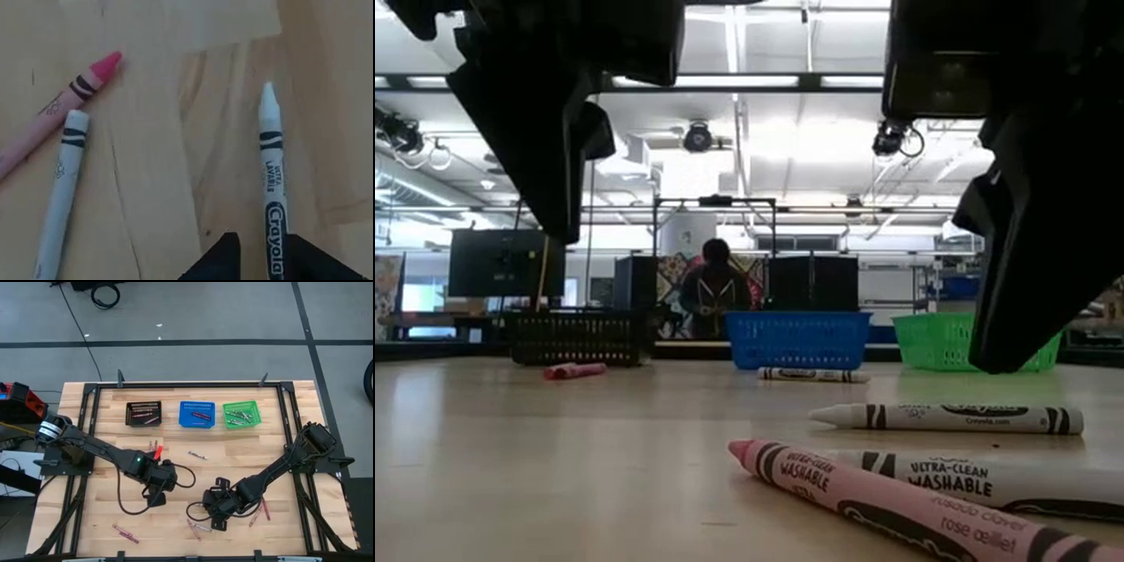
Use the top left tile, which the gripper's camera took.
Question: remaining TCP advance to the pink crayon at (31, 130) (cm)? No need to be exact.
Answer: Approximately 4 centimetres

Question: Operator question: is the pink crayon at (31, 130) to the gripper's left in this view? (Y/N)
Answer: Y

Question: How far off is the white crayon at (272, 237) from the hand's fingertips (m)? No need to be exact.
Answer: Approximately 0.02 metres

